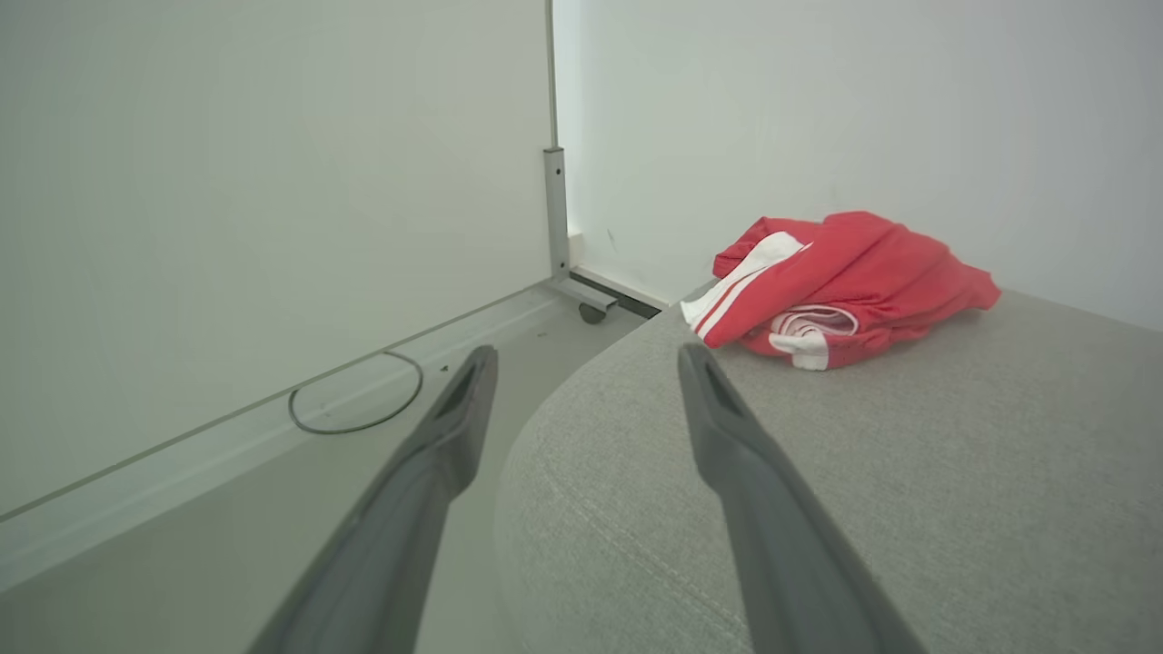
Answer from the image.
**Question:** Could you tell me the width of the garment? Use a full sentence.
**Answer:** For the garment, the width is 11.7 cm.

**Question:** Distance between the garment @ (838,287) and the caster @ (591,314) please
Use a full sentence.
**Answer:** The vector from the garment @ (838,287) to the caster @ (591,314) has a length of 75.2 cm.

**Question:** Check the length of the garment. Use a full sentence.
**Answer:** The span of the garment along its longest direction is 25.5 cm.

